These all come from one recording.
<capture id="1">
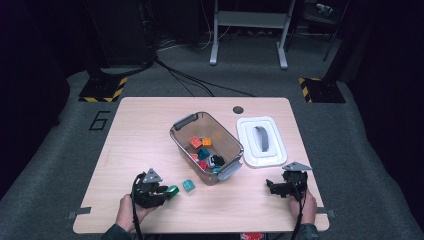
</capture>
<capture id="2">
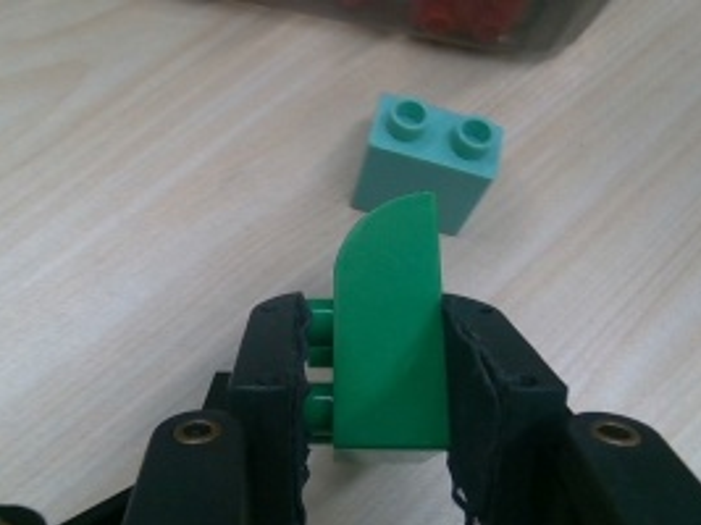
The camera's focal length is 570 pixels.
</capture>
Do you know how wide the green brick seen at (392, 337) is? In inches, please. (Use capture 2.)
Roughly 0.7 inches
